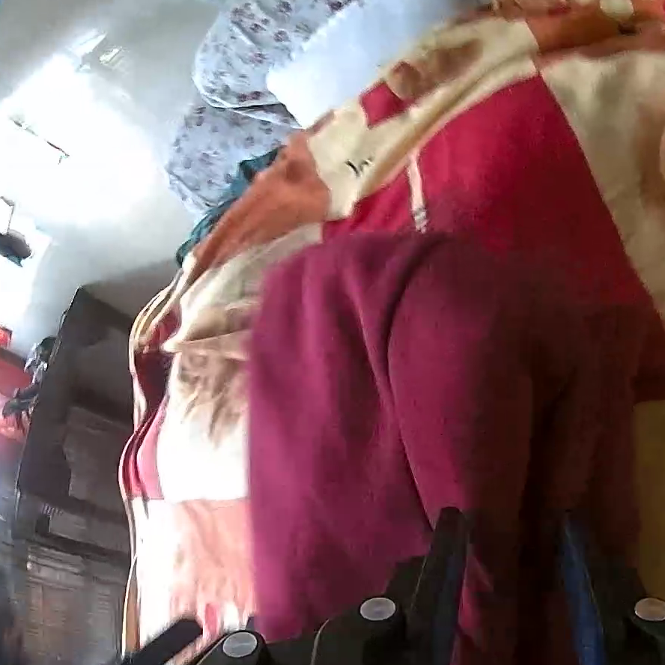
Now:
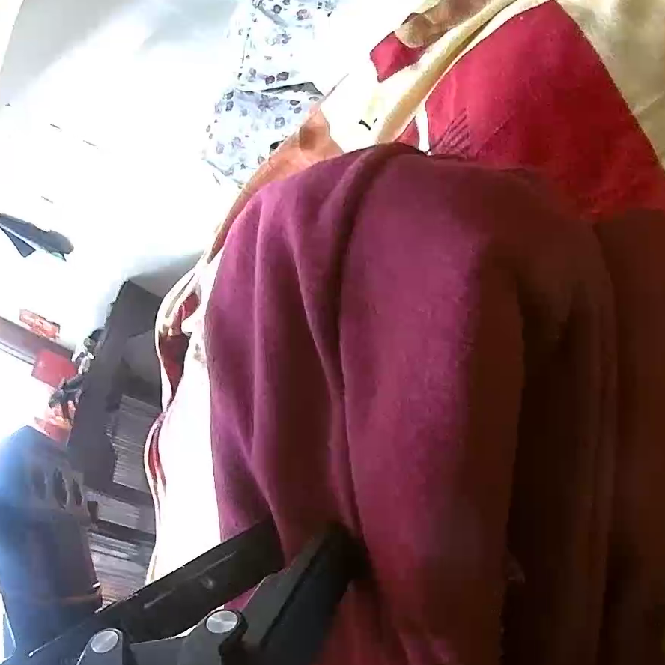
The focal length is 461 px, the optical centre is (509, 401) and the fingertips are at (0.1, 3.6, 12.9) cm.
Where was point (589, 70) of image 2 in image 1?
[570, 155]
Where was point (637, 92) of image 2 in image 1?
[608, 179]
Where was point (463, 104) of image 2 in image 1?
[457, 171]
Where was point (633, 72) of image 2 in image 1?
[606, 159]
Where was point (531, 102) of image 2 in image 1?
[520, 181]
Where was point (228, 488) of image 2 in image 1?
[271, 510]
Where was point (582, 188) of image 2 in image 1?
[561, 267]
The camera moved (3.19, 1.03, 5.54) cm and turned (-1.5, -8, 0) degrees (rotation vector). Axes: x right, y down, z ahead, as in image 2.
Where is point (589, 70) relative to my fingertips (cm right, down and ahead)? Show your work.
Same point in image 1: (570, 155)
Lens distortion: too large to triangulate
Estimated depth: about 19.2 cm
Right of the camera: about 4.2 cm
Down from the camera: about -17.3 cm
Offset = (right, down, depth) - fingertips = (4.2, -17.3, 19.2) - (0.1, 3.6, 12.9) = (4.1, -20.9, 6.3) cm
Between the fingers? no
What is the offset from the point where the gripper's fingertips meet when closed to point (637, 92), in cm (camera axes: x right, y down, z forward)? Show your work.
Same point in image 1: (608, 179)
Lens distortion: too large to triangulate
Estimated depth: about 18.0 cm
Right of the camera: about 6.2 cm
Down from the camera: about -14.9 cm
Offset = (right, down, depth) - fingertips = (6.2, -14.9, 18.0) - (0.1, 3.6, 12.9) = (6.1, -18.5, 5.1) cm
Between the fingers? no
